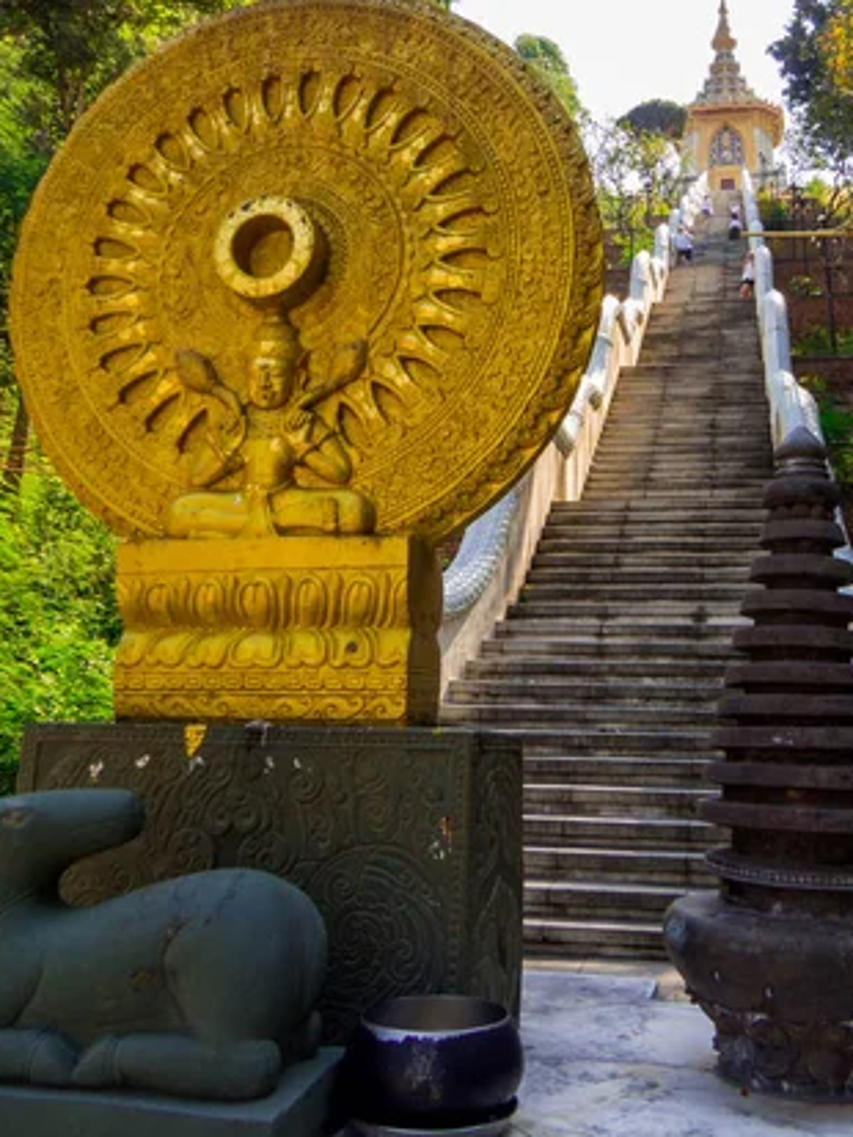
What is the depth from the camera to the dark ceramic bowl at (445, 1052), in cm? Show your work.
Edge pixels: (346, 1060), (523, 1060)
True size across the view ≈ 39.0 cm
Size in pixels = 523 − 346 = 177 px
Focal length ≈ 1210 px
Distance = focal length × true size ÷ size in pixels = 1210 × 39.0 ÷ 177 = 266.6 cm
